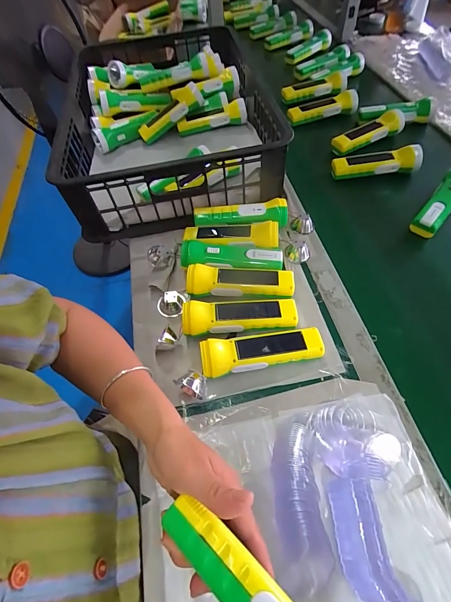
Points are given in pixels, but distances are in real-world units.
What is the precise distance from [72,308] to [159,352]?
0.140 m

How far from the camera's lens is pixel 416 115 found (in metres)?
0.797

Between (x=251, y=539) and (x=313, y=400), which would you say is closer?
(x=251, y=539)

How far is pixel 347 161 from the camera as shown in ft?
2.187

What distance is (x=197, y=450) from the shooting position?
251mm

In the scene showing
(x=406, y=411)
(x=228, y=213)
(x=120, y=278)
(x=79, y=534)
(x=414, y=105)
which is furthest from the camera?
(x=120, y=278)

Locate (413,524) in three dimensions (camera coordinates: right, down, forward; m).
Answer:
(0.197, 0.235, 0.333)

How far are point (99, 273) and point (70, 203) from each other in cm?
109.1

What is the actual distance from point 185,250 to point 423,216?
427 mm

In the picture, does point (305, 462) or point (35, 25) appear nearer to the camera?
point (305, 462)

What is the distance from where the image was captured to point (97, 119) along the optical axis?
2.422 feet

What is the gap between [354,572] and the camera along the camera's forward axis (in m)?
0.292

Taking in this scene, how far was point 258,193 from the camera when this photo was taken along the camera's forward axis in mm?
579

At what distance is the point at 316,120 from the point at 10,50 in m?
0.841

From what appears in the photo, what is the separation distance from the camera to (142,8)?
113.9 cm

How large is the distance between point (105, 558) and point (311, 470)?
218mm

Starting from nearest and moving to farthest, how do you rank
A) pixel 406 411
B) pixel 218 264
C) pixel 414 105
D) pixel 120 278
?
pixel 406 411
pixel 218 264
pixel 414 105
pixel 120 278

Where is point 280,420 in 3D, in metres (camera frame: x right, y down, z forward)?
(0.069, 0.150, 0.396)

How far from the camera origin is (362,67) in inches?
39.82

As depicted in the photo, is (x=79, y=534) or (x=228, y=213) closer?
(x=79, y=534)

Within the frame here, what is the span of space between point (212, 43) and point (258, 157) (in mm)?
496

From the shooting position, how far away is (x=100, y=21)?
6.619 feet

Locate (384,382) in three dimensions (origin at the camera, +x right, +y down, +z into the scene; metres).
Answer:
(0.211, 0.108, 0.420)
